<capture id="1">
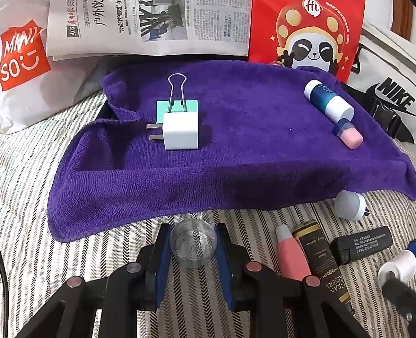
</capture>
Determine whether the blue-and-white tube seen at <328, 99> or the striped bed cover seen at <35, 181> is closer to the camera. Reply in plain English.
Between the blue-and-white tube seen at <328, 99> and the striped bed cover seen at <35, 181>, the lens is nearest to the striped bed cover.
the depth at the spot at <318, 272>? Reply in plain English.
As far as I can tell, the spot at <318, 272> is 98 mm from the camera.
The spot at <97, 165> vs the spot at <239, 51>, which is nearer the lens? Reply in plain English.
Checking the spot at <97, 165> against the spot at <239, 51>, the one with less depth is the spot at <97, 165>.
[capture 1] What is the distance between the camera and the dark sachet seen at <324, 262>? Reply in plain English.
Measured from the camera, the dark sachet seen at <324, 262> is 102 mm away.
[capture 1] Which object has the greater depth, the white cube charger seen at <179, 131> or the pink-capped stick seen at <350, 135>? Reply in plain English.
Comparing how far the white cube charger seen at <179, 131> and the pink-capped stick seen at <350, 135> are from the camera, the farther is the pink-capped stick.
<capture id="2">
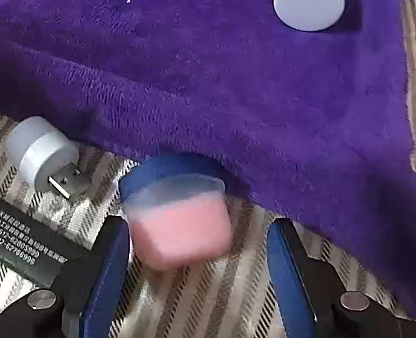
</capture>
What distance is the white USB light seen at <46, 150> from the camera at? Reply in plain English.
The z-distance from the camera to the white USB light seen at <46, 150> is 127 mm.
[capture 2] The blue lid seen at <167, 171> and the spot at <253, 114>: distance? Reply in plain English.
The real-world distance between the blue lid seen at <167, 171> and the spot at <253, 114> is approximately 55 mm.
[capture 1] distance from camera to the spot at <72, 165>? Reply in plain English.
In camera coordinates, the spot at <72, 165> has a depth of 107 mm.
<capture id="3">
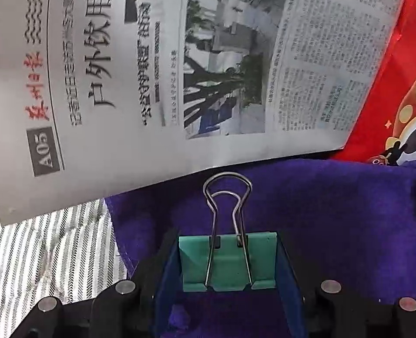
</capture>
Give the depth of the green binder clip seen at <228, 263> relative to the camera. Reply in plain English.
The green binder clip seen at <228, 263> sits 104 mm from the camera.
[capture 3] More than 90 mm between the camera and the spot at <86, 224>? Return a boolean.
True
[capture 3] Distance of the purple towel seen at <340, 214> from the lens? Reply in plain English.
The purple towel seen at <340, 214> lies at roughly 224 mm from the camera.
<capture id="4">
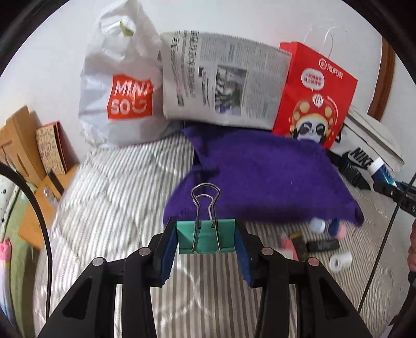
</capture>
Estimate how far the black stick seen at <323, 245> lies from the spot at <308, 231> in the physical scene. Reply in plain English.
The estimated distance from the black stick seen at <323, 245> to the spot at <308, 231> is 36 mm.
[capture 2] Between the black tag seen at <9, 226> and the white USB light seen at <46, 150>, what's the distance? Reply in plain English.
The distance from the black tag seen at <9, 226> to the white USB light seen at <46, 150> is 31 mm.
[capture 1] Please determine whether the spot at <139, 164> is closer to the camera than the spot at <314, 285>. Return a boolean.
False
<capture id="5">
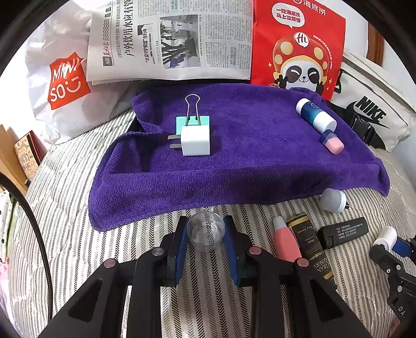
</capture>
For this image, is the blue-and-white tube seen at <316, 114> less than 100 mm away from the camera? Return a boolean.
False
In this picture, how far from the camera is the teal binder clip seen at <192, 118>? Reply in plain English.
From where the picture was taken, the teal binder clip seen at <192, 118> is about 184 mm away.
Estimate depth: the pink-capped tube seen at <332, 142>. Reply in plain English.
The distance from the camera to the pink-capped tube seen at <332, 142> is 167 mm.
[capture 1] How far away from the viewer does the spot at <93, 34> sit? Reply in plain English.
The camera is separated from the spot at <93, 34> by 144 mm.
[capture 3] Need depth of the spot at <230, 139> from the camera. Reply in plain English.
Measured from the camera, the spot at <230, 139> is 180 mm away.
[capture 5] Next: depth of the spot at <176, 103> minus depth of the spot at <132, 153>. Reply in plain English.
The distance from the camera to the spot at <176, 103> minus the distance to the spot at <132, 153> comes out to 91 mm.
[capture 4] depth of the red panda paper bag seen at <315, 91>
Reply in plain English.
The z-distance from the camera to the red panda paper bag seen at <315, 91> is 268 mm.
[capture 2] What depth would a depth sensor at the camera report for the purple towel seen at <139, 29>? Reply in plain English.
The purple towel seen at <139, 29> sits 182 mm from the camera.
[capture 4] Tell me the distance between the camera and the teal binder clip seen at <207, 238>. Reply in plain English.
The estimated depth of the teal binder clip seen at <207, 238> from the camera is 104 mm.
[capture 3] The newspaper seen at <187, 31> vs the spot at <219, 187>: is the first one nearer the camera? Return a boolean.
True
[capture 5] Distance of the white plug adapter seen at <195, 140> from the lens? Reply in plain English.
Seen from the camera, the white plug adapter seen at <195, 140> lies at a depth of 151 mm.
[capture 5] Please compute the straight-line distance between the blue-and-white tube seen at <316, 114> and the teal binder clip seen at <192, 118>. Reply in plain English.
The teal binder clip seen at <192, 118> lies at a distance from the blue-and-white tube seen at <316, 114> of about 195 mm.
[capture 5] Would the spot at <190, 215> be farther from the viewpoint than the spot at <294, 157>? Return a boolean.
False
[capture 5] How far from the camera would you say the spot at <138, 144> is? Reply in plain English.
The camera sees the spot at <138, 144> at a depth of 152 mm.
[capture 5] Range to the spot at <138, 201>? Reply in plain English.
From where the picture was taken, the spot at <138, 201> is about 118 mm away.
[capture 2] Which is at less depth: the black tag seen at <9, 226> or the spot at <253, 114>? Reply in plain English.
Looking at the black tag seen at <9, 226> and the spot at <253, 114>, what sits nearer the lens is the black tag seen at <9, 226>.
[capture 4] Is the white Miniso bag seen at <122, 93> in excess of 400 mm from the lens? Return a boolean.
False
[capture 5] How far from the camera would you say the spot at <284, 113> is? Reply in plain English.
The spot at <284, 113> appears at a camera distance of 237 mm.
